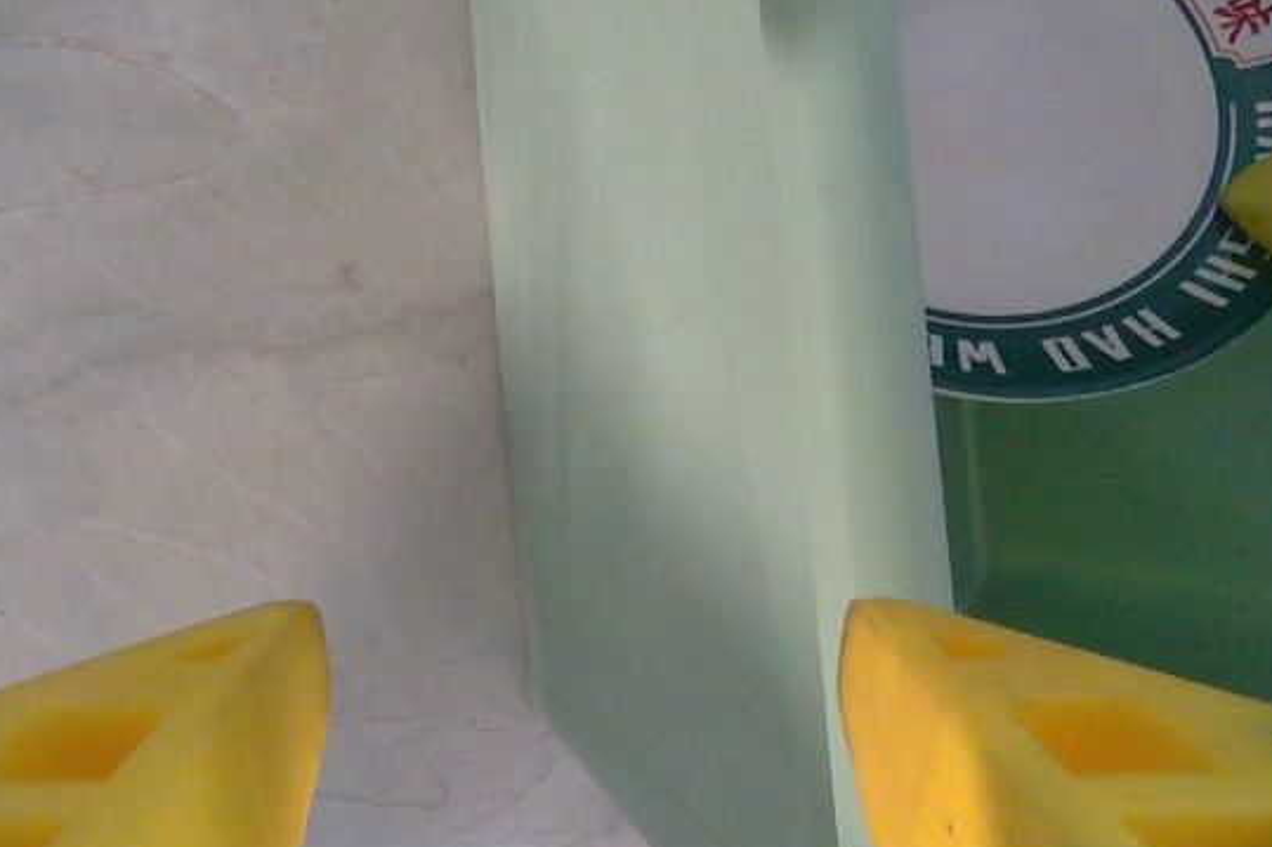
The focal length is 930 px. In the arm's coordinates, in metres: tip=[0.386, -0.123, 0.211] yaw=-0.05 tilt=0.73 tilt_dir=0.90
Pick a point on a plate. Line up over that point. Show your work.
Plate: pixel (1117, 43)
Where the gripper would land: (270, 499)
Error right in the picture ≈ 0.201 m
Error up in the picture ≈ 0.122 m
Picture right, in the arm's axes = (cos(yaw), sin(yaw)) = (cos(-0.05), sin(-0.05)) = (0.999, -0.050)
Picture up, in the arm's axes = (-sin(yaw), cos(yaw)) = (0.050, 0.999)
Move = error right × picture right + error up × picture up = 0.201 × (0.999, -0.050) + 0.122 × (0.050, 0.999) = (0.207, 0.112) m
New position = tip + move = (0.386, -0.123) + (0.207, 0.112) = (0.593, -0.011) m
Distance to move = √(0.207² + 0.112²) = 0.235 m
Lined up already (within 0.02 m)? 0.235 ≥ 0.02, so no
